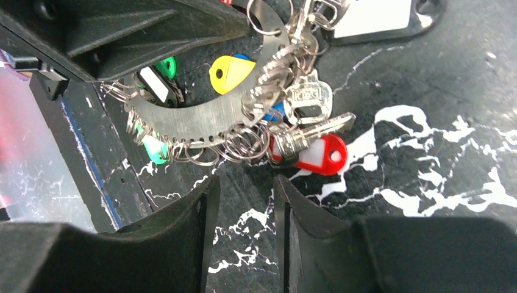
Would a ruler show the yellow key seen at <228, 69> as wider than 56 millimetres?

nope

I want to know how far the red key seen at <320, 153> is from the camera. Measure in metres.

0.136 metres

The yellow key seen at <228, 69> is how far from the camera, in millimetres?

152 millimetres

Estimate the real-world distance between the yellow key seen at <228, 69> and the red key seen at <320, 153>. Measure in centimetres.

7.0 centimetres

